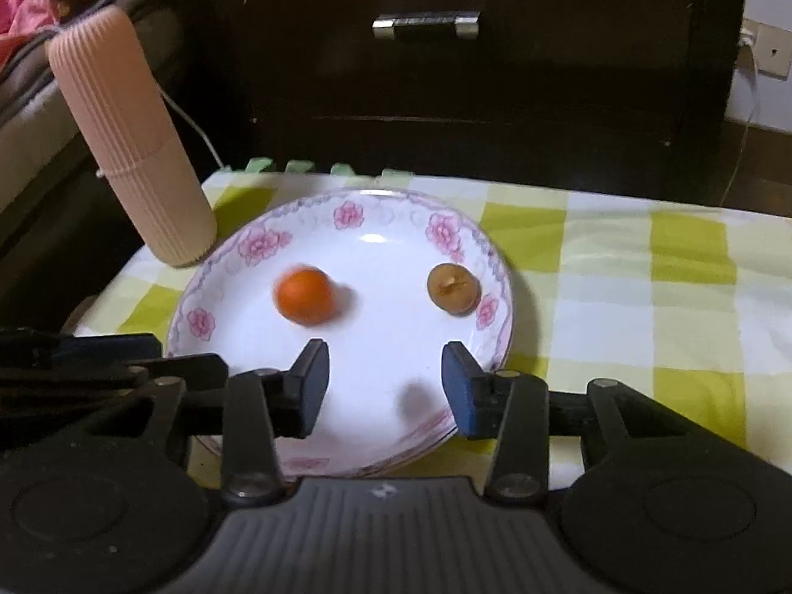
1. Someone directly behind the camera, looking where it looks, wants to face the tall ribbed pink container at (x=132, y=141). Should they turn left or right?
left
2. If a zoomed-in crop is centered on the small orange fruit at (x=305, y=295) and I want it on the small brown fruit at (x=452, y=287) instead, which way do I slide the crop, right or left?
right
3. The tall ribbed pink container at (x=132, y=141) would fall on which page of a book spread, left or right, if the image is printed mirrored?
right
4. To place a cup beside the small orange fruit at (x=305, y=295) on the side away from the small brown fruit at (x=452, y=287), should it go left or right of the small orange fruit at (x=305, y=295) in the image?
left
